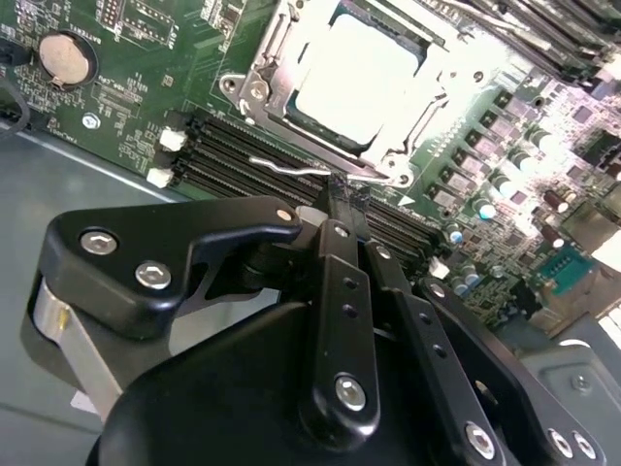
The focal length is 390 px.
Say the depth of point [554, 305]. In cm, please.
approximately 21.5 cm
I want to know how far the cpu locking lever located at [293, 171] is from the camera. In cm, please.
approximately 19.0 cm
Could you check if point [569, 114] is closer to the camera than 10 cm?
no
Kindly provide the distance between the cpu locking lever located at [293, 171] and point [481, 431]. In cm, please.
approximately 14.5 cm
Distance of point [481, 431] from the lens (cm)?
approximately 6.6 cm
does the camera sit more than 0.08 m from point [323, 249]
yes
